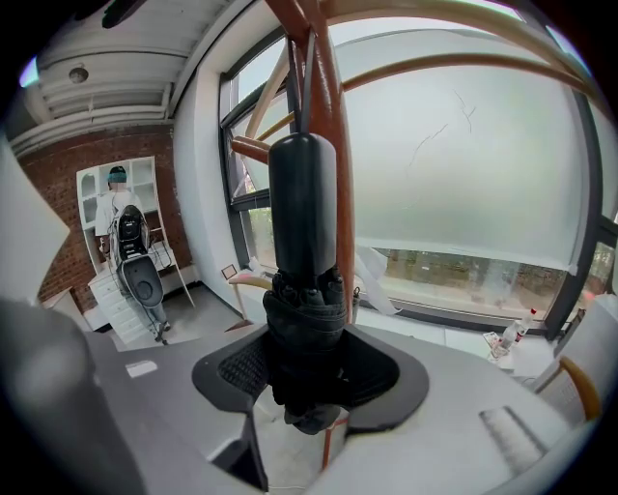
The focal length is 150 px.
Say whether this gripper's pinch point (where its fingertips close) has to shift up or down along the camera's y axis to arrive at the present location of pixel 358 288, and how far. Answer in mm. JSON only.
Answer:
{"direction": "down", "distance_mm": 118}

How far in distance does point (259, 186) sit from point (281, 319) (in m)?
1.331

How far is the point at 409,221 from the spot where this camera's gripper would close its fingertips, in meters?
0.741

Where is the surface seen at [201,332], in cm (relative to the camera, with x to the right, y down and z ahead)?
(-104.3, 77.4, 111.9)

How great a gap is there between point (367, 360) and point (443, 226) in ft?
2.541

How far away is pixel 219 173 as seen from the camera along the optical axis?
3.787ft

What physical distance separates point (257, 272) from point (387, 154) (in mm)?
1292

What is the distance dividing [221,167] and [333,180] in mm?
1564

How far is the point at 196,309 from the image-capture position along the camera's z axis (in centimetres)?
142.4

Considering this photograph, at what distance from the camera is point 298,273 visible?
8.5 cm

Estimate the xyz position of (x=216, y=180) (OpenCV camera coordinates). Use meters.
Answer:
(-0.860, -0.671, 1.149)

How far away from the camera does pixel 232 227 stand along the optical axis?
1349 mm

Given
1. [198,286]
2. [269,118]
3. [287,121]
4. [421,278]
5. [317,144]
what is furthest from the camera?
[198,286]

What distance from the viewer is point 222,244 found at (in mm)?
1301

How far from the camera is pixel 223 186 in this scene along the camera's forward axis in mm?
1212

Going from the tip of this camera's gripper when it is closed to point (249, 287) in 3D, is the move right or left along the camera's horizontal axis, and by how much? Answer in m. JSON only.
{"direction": "left", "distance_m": 0.476}

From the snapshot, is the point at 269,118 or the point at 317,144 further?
the point at 269,118

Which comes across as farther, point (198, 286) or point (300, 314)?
point (198, 286)

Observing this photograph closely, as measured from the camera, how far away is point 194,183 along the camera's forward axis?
1.051m

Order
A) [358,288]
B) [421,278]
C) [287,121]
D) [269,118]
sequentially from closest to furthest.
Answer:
[287,121] → [358,288] → [421,278] → [269,118]

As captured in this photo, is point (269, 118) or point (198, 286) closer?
point (269, 118)

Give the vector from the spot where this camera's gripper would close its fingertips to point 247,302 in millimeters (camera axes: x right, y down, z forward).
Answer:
(-465, 332, 937)

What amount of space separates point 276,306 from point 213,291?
200.7 centimetres

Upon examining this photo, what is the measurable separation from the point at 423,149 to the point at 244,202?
126.7 cm

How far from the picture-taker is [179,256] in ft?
5.735

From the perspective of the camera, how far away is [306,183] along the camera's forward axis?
7.0 cm

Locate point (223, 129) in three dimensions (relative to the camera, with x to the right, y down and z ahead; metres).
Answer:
(-0.811, -1.169, 1.021)
